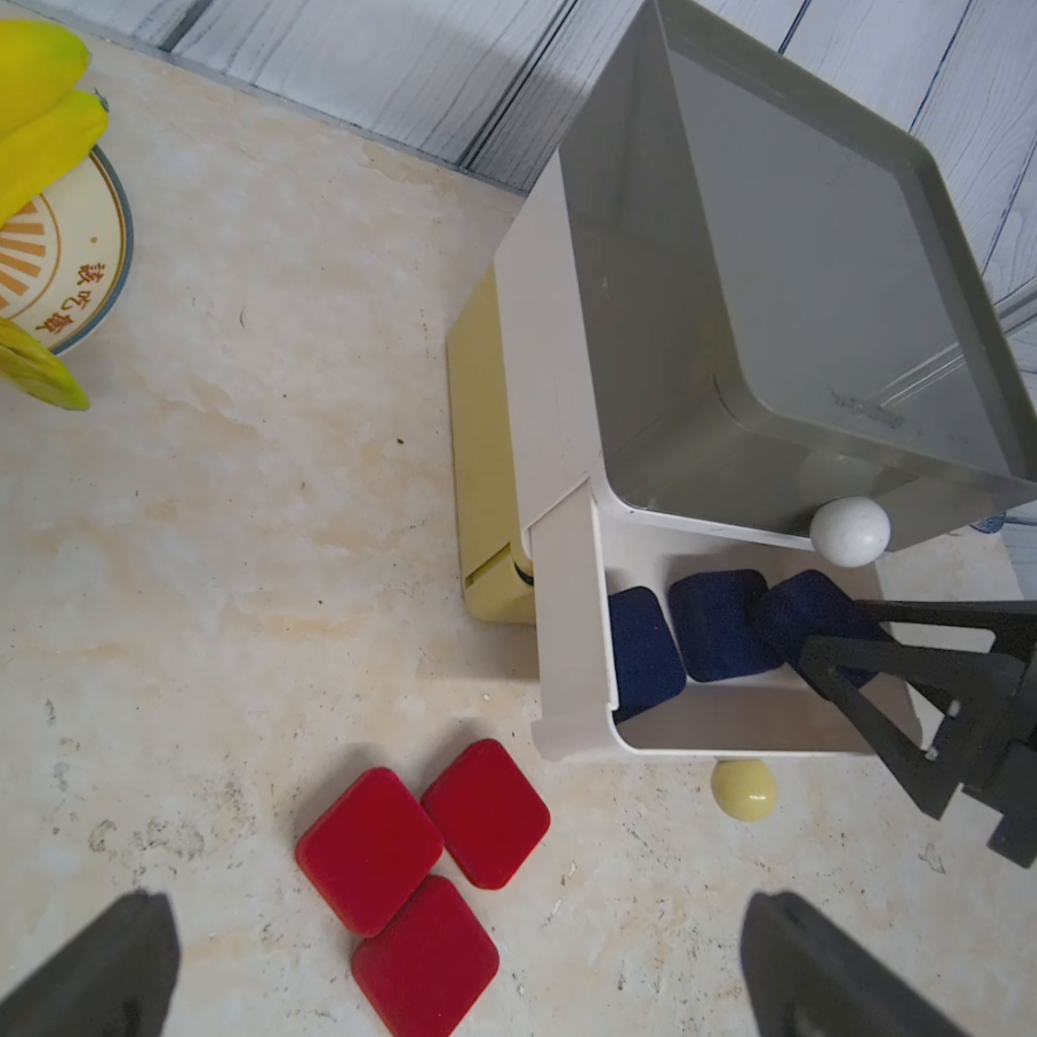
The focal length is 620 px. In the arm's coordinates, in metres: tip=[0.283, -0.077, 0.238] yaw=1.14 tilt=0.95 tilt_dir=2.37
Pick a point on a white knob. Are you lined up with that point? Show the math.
White knob: at (851, 525)
Spot straight below the gripper: (237, 863)
Gap right in the picture ≈ 0.202 m
Gap up in the picture ≈ 0.119 m
Picture right, in the arm's axes = (cos(yaw), sin(yaw)) = (cos(1.14), sin(1.14)) = (0.418, 0.909)
Picture up, in the arm's axes = (-sin(yaw), cos(yaw)) = (-0.909, 0.418)
Move = gap right × picture right + gap up × picture up = 0.202 × (0.418, 0.909) + 0.119 × (-0.909, 0.418) = (-0.024, 0.233) m
New position = tip + move = (0.283, -0.077) + (-0.024, 0.233) = (0.259, 0.156) m
Distance to move = √((-0.024)² + 0.233²) = 0.234 m
Lined up (within 0.02 m)? 0.234 ≥ 0.02, so no
